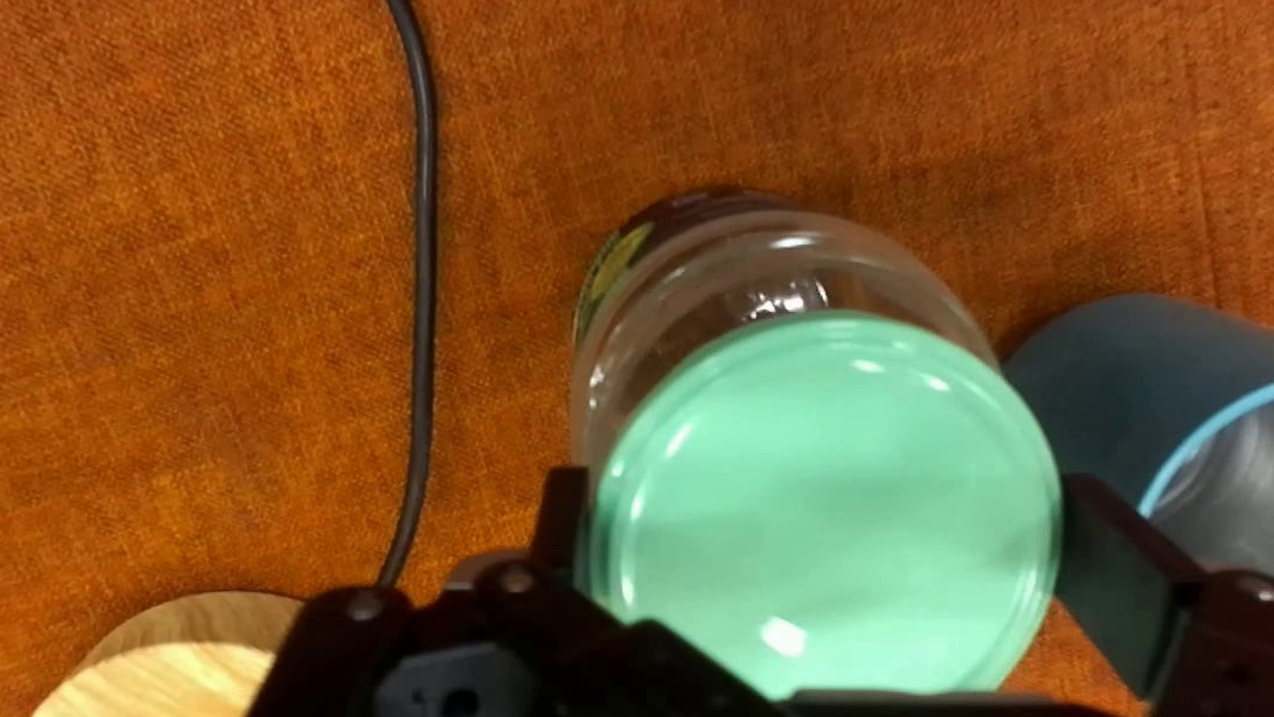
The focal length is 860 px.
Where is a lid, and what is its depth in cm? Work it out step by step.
Position in the image: (830, 498)
Edges: (642, 405), (1042, 615)
Apparent size = sqrt((1042 - 642)^2 + (615 - 405)^2) = 452 px
Real size: about 8.1 cm
Distance = focal length * real size / apparent size = 860 * 8.1 / 452 = 15.4 cm
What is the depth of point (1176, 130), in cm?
25.2
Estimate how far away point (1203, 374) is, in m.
0.201
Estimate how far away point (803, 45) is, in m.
0.240
